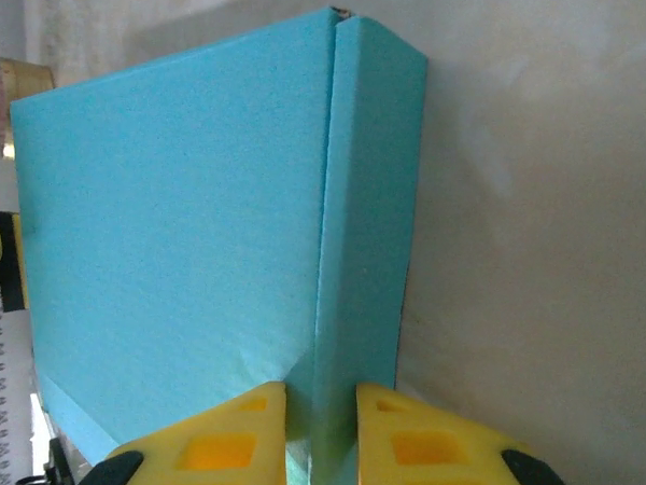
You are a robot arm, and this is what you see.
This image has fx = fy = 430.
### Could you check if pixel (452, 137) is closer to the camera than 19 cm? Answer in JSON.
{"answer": true}

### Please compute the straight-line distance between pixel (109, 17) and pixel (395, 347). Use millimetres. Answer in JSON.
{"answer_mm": 278}

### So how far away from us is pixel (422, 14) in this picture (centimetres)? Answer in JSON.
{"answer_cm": 9.4}

